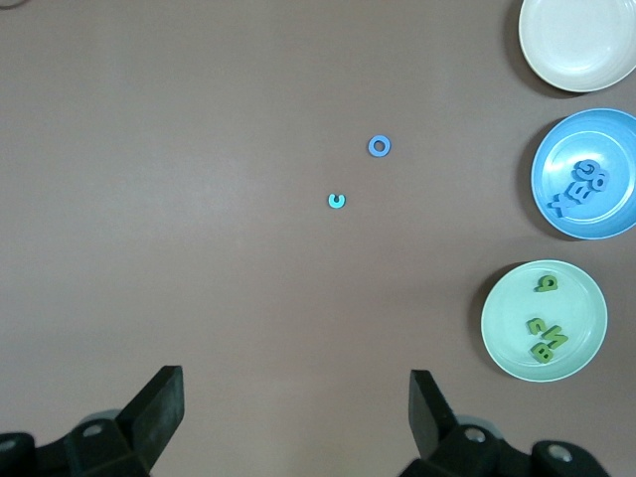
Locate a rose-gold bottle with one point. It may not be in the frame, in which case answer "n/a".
n/a

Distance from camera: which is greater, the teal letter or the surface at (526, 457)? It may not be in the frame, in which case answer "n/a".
teal letter

